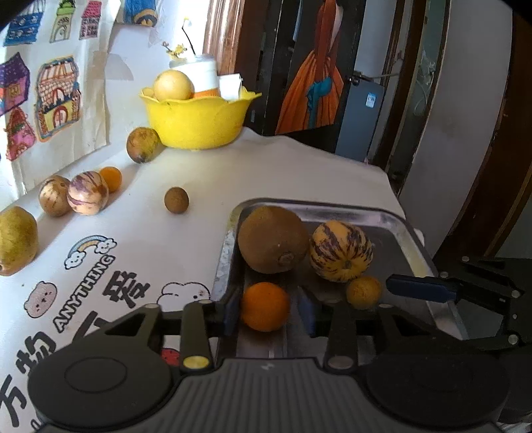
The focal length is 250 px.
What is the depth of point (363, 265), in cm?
18.2
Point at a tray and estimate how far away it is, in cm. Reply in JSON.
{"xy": [398, 250], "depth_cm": 24.1}
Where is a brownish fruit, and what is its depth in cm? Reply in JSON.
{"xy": [272, 236], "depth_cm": 18.1}
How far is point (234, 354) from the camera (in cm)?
14.2
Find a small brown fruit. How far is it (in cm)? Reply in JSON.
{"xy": [176, 197], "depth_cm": 24.2}
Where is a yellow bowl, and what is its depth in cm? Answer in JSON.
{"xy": [203, 122], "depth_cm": 33.5}
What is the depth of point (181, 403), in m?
0.041
